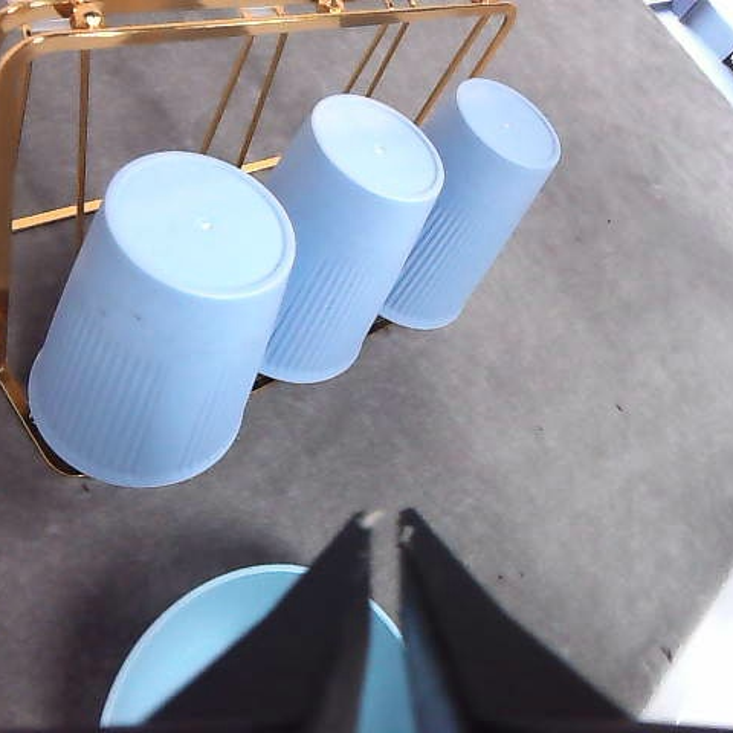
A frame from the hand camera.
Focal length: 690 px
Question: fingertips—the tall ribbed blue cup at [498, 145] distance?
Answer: 22.2 cm

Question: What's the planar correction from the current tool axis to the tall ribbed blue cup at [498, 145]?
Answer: right by 4.8 cm, up by 5.6 cm

